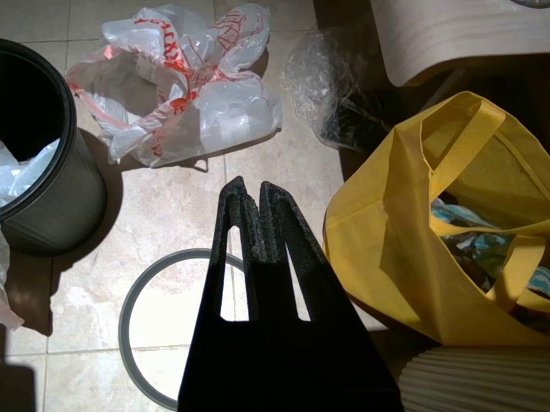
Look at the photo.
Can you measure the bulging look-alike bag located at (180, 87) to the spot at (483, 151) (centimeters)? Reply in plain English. Best guess: 36.5 cm.
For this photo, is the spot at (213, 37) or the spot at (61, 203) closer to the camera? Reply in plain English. It looks like the spot at (61, 203) is nearer.
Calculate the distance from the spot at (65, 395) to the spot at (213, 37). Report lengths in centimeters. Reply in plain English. roughly 61.3 cm
